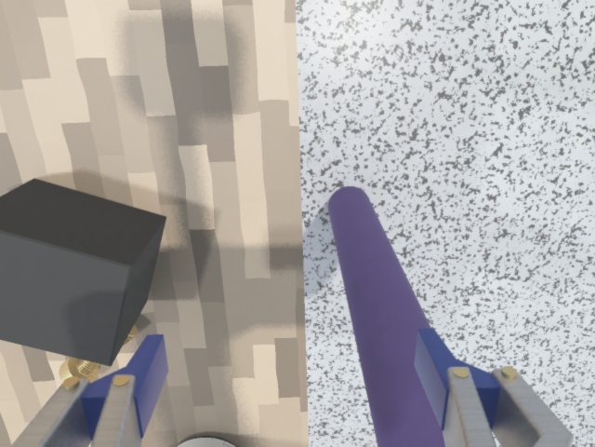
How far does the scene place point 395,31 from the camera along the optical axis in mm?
812

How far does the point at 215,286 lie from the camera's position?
0.24m

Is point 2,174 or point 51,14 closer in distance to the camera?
point 51,14

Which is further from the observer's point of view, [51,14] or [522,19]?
[522,19]

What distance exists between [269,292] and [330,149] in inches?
26.83

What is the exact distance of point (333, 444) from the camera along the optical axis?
3.960 ft

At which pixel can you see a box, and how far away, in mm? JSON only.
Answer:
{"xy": [73, 270], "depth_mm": 176}

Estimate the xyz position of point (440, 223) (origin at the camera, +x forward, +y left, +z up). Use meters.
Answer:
(0.960, -0.309, -0.001)

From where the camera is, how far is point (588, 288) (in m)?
1.03

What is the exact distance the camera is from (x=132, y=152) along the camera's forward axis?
0.21m

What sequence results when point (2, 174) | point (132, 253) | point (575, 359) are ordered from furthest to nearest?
point (575, 359) > point (2, 174) > point (132, 253)

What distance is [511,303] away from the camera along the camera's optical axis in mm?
1039

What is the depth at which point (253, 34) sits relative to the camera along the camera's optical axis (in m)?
0.19

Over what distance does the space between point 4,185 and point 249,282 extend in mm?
131

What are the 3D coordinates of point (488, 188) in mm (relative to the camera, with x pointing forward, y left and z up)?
(930, -401, 73)

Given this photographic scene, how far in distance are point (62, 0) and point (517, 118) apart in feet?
2.88

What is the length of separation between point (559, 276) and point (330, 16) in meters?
0.76

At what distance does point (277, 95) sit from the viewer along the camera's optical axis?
0.20 m
